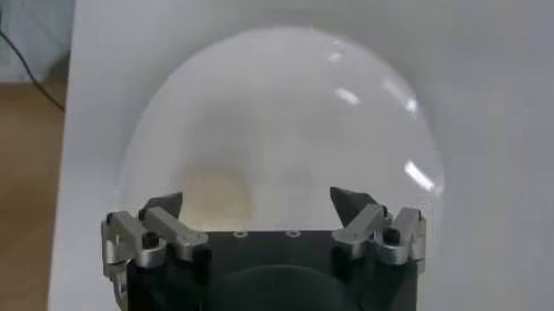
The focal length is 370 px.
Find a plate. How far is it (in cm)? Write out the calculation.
Position in the image: (283, 114)
Edges: (136, 130), (428, 126)
Apparent size = sqrt((428 - 136)^2 + (130 - 126)^2) = 292 px
Physical size ≈ 29.1 cm
Depth = focal length * physical size / apparent size = 370 * 29.1 / 292 = 36.9 cm
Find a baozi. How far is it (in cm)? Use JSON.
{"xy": [213, 196], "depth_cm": 35.6}
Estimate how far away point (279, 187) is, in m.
0.367
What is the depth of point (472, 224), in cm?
40.6
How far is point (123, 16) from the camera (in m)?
0.349
